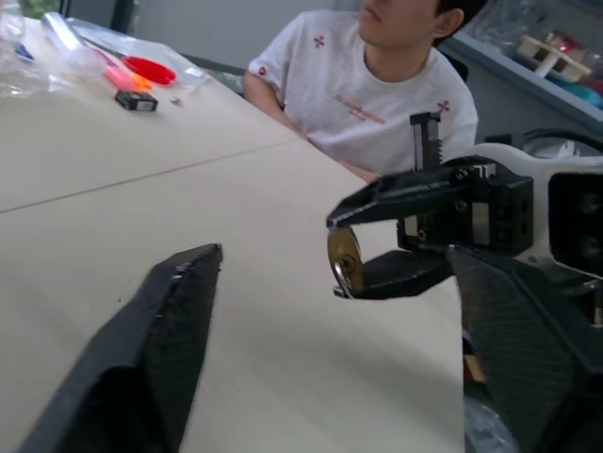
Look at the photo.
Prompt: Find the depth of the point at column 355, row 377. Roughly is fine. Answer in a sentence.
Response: That's 11 in.

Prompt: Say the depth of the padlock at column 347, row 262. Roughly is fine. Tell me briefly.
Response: Roughly 5 in.

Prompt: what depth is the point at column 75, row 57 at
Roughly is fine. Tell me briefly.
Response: About 17 in.

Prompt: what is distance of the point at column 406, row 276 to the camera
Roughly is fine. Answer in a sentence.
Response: I'd estimate 6 in.

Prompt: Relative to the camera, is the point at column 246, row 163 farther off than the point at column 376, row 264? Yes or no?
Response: yes

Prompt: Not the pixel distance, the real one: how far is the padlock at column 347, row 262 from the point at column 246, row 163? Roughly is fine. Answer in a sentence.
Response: I get 15 in.

